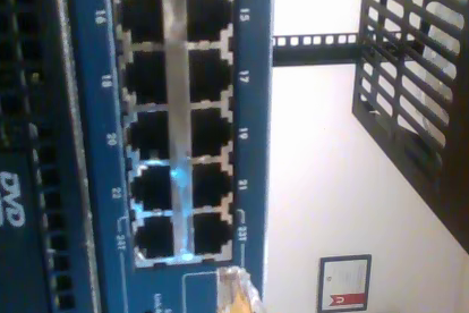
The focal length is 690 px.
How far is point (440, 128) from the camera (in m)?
0.42
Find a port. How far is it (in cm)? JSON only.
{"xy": [212, 183], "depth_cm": 16.9}
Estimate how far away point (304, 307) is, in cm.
435.9
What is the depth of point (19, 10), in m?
0.13
